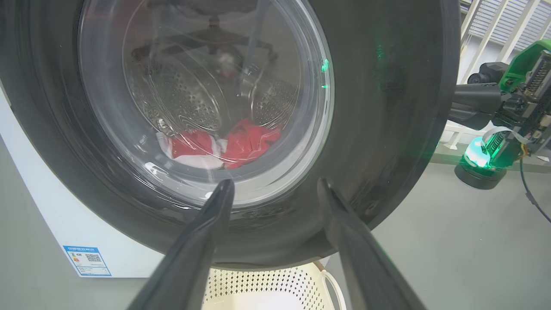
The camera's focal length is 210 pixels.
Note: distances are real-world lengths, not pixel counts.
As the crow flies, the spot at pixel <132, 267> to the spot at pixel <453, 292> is 89.7 centimeters.
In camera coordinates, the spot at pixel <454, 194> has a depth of 110.9 centimeters.
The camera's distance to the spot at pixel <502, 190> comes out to 123.0 centimeters.
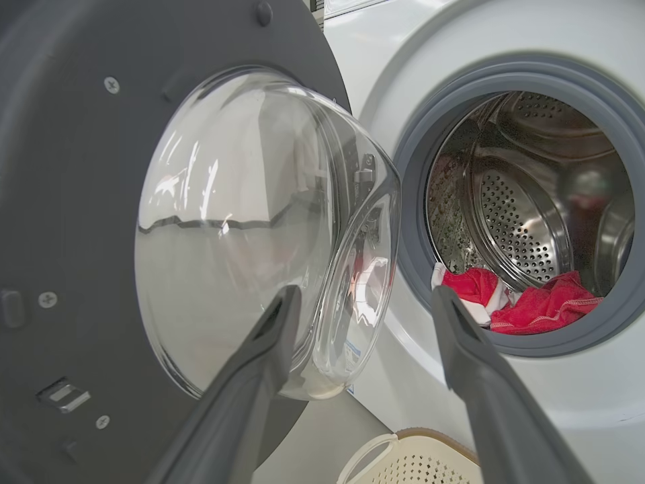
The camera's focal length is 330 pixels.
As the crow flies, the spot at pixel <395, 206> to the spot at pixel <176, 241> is 23.4 centimeters.
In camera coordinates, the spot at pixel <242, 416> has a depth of 6.8 centimeters.
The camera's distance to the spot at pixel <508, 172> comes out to 68.9 centimeters.
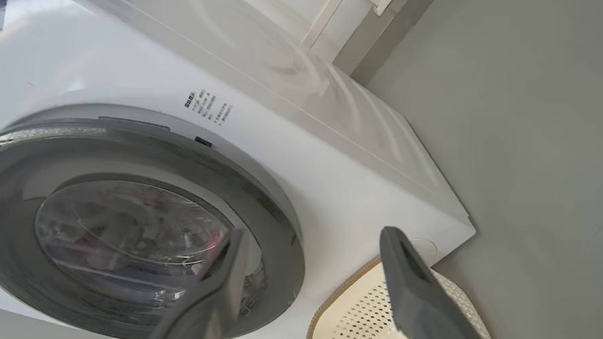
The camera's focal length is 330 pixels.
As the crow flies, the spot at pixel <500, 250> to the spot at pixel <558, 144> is 19.3 centimeters.
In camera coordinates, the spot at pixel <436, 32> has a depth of 100.2 centimeters.
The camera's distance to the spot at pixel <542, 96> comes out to 59.6 centimeters.
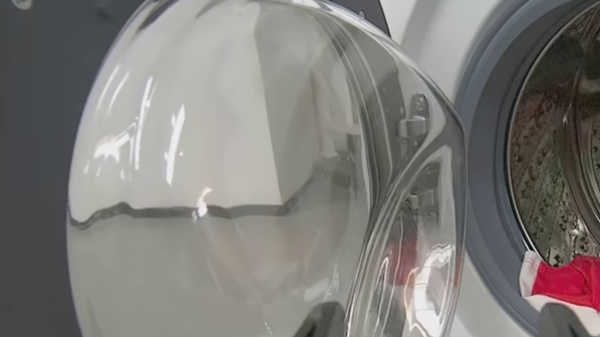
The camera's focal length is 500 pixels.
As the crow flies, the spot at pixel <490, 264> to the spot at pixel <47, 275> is 39.9 centimeters.
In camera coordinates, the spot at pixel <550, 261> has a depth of 49.1 centimeters.
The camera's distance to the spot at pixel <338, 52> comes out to 29.0 centimeters.
